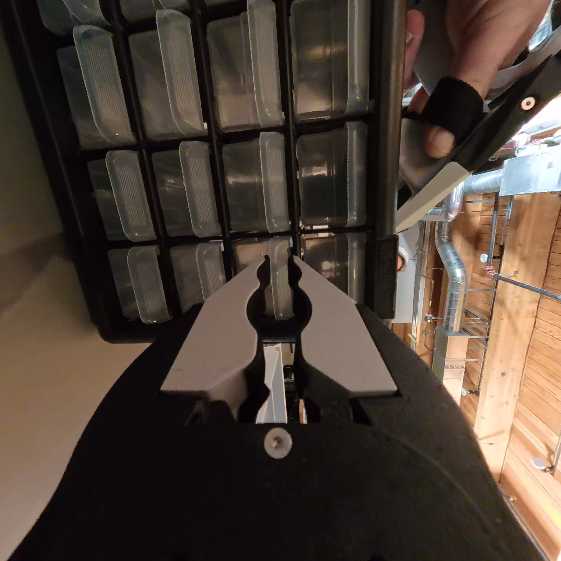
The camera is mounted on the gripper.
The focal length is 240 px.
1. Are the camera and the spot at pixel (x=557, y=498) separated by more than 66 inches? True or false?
True
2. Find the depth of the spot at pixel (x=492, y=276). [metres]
2.656 metres
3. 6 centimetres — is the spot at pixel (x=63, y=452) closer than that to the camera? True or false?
False
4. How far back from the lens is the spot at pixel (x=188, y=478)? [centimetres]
4.4 centimetres
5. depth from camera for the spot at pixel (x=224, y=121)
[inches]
5.5 inches
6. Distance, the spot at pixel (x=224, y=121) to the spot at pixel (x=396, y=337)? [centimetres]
14.8 centimetres
